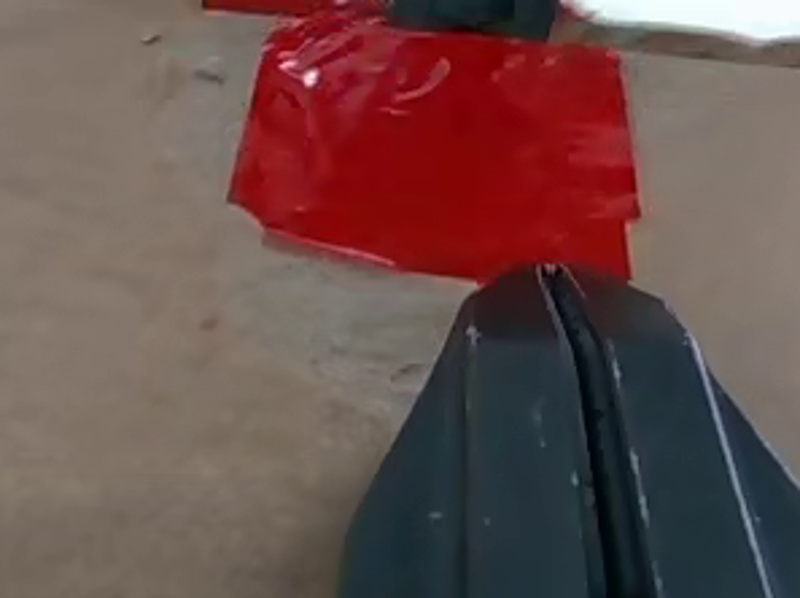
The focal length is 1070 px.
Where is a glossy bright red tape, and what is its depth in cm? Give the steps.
Pixel: (402, 149)
Opposite edges: (256, 80), (633, 182)
Size in the image = sqrt((633 - 256)**2 + (182 - 80)**2) = 391 px
Actual size ~ 4.9 cm
Distance = focal length * actual size / size in the image = 1070 * 4.9 / 391 = 13.4 cm
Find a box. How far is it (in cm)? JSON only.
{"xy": [1, 445], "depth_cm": 9.7}
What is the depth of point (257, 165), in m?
0.13
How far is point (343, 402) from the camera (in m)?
0.10
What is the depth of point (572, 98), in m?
0.14
